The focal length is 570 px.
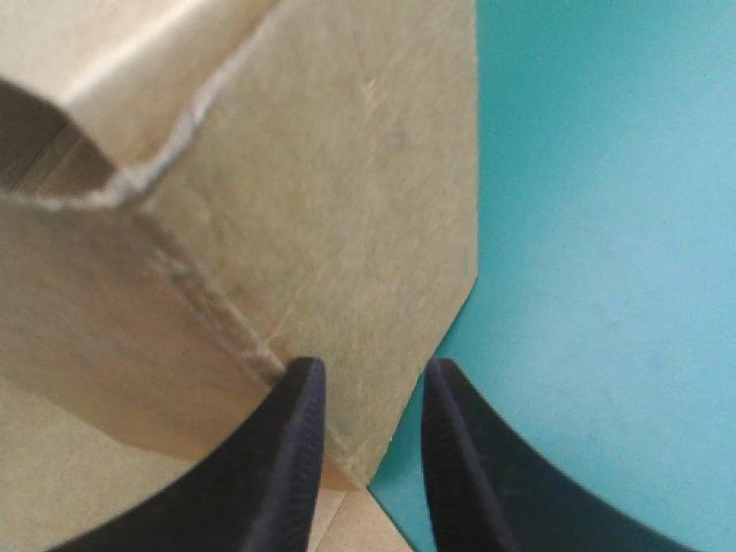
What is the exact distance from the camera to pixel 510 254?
250mm

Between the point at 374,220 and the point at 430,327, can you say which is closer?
the point at 374,220

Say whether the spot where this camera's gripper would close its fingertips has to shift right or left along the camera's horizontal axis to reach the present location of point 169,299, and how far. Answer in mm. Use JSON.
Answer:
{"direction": "left", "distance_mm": 33}

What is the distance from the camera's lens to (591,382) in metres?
0.219

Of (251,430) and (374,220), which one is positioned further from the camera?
(374,220)

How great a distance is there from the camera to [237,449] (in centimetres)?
8.2

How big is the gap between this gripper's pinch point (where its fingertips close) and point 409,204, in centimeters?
5.3

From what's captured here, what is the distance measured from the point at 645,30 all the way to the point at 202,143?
26.3cm

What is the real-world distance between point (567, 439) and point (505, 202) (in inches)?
4.07

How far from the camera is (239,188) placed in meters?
0.086

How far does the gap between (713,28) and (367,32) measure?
0.231m

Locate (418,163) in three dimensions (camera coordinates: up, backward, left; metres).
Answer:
(0.022, -0.144, -0.013)

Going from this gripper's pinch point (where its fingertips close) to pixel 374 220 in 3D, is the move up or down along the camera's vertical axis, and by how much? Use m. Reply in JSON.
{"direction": "up", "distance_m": 0.039}

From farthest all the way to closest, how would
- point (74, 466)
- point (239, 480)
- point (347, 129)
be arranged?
point (74, 466) → point (347, 129) → point (239, 480)

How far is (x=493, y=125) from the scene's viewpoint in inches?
10.83

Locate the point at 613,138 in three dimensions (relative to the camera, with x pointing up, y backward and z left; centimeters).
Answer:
(4.9, -25.4, -10.9)

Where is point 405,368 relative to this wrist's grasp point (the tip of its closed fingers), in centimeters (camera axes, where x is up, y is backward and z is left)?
(-1.2, -8.6, -1.3)

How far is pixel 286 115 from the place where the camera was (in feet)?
0.293

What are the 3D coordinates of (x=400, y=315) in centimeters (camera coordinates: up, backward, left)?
(-2.1, -18.0, -1.1)

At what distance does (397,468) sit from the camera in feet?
0.763

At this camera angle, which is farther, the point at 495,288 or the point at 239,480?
the point at 495,288

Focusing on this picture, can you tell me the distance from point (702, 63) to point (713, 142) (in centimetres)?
4.0

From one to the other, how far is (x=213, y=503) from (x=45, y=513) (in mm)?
253

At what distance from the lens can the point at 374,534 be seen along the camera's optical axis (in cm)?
22.5

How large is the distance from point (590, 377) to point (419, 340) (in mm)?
69

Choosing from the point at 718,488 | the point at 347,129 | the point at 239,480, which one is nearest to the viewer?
the point at 239,480

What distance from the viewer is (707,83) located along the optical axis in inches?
9.80
